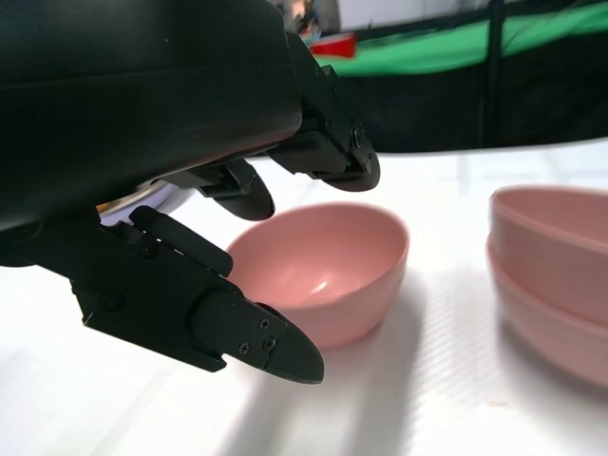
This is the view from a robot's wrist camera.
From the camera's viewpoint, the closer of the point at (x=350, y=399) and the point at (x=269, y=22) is the point at (x=269, y=22).
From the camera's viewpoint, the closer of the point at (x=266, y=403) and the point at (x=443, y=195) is the point at (x=266, y=403).
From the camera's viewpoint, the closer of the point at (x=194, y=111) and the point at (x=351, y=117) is the point at (x=194, y=111).
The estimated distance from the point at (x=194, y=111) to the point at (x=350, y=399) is 0.17 m.
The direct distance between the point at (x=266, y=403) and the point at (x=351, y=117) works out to 0.15 m.
